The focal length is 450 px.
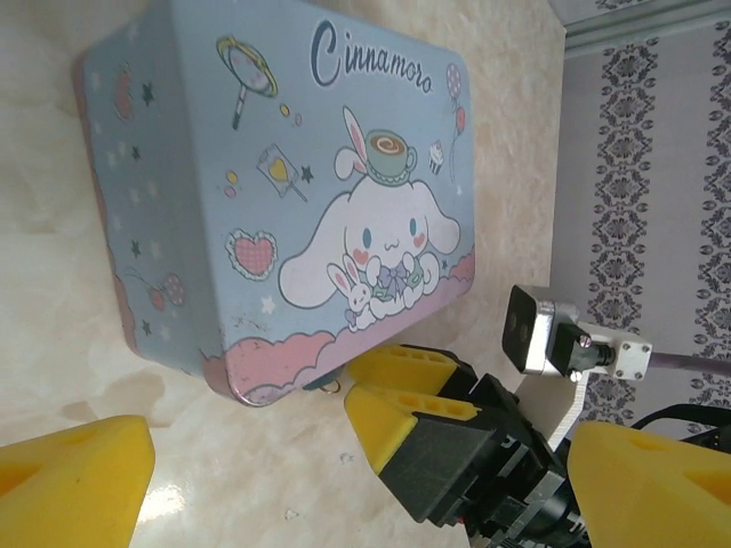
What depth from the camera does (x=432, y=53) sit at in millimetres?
210

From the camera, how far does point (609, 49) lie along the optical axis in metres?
0.669

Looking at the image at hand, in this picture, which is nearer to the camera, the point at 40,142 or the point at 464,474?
the point at 40,142

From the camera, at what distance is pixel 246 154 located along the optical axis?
0.133 metres

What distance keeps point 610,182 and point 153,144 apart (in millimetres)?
696

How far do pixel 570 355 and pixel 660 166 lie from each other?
0.561 m

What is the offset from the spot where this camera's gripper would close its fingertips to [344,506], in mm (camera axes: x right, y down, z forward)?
(-10, 119, 207)

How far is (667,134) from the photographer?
624mm

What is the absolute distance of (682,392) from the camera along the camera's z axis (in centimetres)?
59.9

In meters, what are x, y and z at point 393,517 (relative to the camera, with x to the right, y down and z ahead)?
(0.028, 0.187, 0.349)

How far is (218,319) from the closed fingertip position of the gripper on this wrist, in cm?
5.9

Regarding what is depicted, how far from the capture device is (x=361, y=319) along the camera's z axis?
0.181 m

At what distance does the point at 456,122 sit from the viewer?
23.3 centimetres

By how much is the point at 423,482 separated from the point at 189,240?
15.5 centimetres

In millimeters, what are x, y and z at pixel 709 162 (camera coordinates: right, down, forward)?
(470, -154, 594)

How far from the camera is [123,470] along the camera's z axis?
3.31 inches

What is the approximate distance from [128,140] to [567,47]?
74.6cm

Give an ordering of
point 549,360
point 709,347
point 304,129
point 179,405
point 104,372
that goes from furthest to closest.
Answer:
point 709,347
point 549,360
point 179,405
point 104,372
point 304,129

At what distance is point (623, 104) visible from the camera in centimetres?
65.8

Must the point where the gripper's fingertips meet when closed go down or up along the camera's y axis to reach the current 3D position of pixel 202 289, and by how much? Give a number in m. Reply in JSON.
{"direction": "up", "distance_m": 0.031}

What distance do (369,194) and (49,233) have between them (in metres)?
0.118

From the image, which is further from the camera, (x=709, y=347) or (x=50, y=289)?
(x=709, y=347)

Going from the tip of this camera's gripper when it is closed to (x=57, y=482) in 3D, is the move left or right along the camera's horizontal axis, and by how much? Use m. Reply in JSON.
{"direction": "left", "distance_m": 0.046}

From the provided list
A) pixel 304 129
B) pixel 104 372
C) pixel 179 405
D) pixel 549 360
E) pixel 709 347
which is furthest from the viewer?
pixel 709 347

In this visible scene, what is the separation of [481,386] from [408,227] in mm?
119

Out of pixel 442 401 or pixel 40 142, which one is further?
pixel 442 401

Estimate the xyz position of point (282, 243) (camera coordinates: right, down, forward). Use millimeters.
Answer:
(-24, -11, 146)
